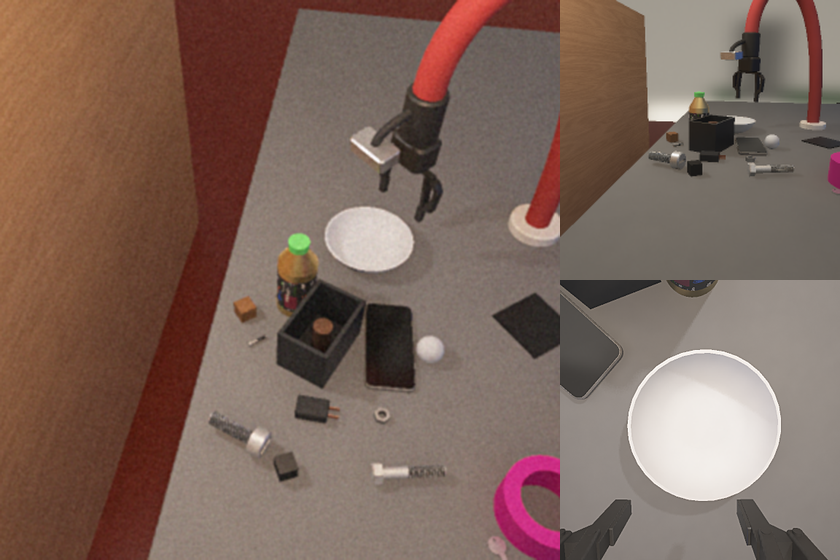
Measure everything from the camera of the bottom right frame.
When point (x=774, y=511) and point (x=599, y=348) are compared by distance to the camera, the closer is point (x=599, y=348).
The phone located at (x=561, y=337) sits 211 millimetres from the camera.
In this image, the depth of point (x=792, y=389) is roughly 238 millimetres.
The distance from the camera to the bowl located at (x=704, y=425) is 235 millimetres.
